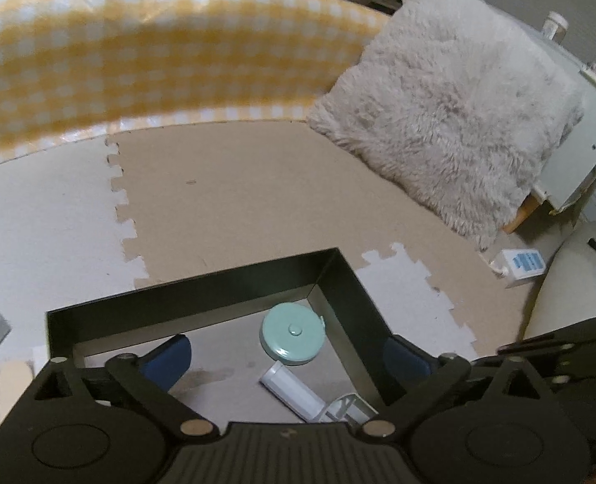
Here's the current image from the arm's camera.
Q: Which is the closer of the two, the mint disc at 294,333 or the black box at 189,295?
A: the black box
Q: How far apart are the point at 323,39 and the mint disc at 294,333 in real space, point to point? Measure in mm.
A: about 401mm
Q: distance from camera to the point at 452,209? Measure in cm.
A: about 41.8cm
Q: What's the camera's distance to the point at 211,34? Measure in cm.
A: about 29.7cm
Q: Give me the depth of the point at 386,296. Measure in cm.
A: about 30.1cm
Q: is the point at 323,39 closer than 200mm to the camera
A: no
